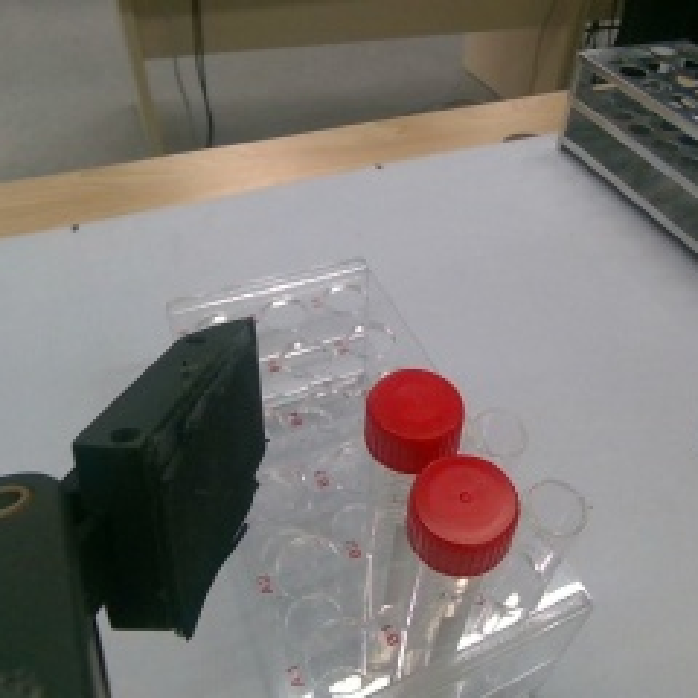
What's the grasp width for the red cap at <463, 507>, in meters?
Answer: Approx. 0.020 meters
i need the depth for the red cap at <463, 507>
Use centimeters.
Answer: Approx. 11.7 centimeters
